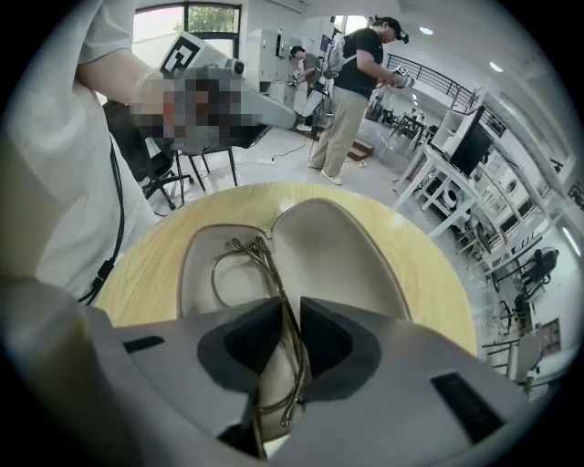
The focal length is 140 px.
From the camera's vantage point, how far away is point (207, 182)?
1.36m

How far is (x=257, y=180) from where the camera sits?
1.43m

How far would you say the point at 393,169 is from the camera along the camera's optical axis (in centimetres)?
201.1

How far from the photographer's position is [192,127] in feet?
0.43

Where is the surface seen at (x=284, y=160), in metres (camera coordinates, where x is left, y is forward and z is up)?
(0.099, 1.701, 0.948)

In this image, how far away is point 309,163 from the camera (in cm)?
167.2

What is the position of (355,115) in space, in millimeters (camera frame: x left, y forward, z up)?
(-570, 949, 1042)

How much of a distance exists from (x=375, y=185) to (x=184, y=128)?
201.5cm

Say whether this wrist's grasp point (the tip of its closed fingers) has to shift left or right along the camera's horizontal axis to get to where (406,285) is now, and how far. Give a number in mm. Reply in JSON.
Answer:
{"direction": "right", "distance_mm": 157}

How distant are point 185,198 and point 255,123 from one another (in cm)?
149.0

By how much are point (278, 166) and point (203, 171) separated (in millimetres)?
951

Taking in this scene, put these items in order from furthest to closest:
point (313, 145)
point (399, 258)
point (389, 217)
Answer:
point (313, 145) → point (389, 217) → point (399, 258)

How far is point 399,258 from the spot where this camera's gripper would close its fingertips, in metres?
0.17

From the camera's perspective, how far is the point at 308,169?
163.3 cm

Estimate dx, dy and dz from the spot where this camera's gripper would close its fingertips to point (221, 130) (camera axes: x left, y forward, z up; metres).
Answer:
(0.094, 0.052, 0.198)

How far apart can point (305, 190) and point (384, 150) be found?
3.39 metres

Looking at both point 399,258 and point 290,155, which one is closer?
point 399,258

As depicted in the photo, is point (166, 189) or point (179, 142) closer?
point (179, 142)

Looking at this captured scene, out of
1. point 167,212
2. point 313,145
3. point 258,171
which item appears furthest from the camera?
point 313,145

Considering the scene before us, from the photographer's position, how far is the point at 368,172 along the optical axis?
1.79m

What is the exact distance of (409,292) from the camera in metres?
0.14

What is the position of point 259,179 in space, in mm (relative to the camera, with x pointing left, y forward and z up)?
(355, 1445, 579)

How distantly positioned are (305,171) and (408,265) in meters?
1.64

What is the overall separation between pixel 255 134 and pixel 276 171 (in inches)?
59.00

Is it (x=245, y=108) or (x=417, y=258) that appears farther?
(x=417, y=258)

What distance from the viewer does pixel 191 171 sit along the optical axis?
4.757ft
